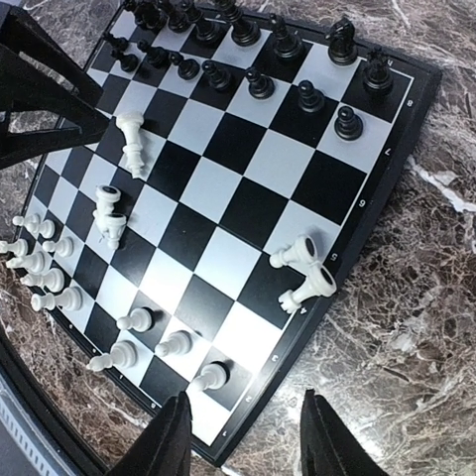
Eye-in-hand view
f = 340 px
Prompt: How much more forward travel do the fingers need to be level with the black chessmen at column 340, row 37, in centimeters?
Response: Along the tool axis, the black chessmen at column 340, row 37 sits beyond the tool tip by 12.3 centimeters.

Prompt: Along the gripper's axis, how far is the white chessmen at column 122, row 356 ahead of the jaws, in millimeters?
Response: Looking down the gripper's axis, the fingertips are behind the white chessmen at column 122, row 356 by 93 millimeters.

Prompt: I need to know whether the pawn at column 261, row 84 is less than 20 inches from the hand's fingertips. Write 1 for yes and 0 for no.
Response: 1

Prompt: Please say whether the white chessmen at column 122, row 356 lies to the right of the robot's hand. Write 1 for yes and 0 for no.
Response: 0

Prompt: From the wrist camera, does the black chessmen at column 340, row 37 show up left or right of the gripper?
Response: The black chessmen at column 340, row 37 lies to the gripper's right.

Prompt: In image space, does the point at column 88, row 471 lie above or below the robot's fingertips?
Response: The point at column 88, row 471 appears below the robot's fingertips in the photo.

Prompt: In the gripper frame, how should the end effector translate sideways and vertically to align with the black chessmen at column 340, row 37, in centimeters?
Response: The sideways and vertical offset from the gripper's axis to the black chessmen at column 340, row 37 is 5.0 centimeters right and 11.7 centimeters up.

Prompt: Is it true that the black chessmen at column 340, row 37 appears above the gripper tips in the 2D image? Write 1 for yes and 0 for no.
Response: 1.

